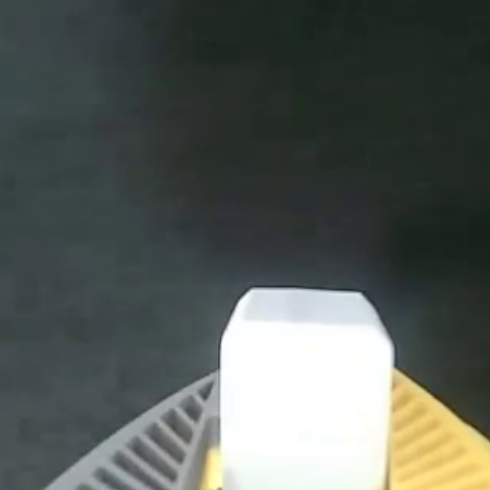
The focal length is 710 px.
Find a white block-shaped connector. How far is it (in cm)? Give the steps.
Pixel: (308, 354)
Endpoints: (223, 479), (383, 479)
Span in pixels = 383 - 223 = 160 px
Real span: about 2.3 cm
Depth = focal length * real span / span in pixels = 710 * 2.3 / 160 = 10.2 cm
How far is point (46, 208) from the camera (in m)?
0.15
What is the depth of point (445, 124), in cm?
13.4
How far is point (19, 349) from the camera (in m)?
0.16
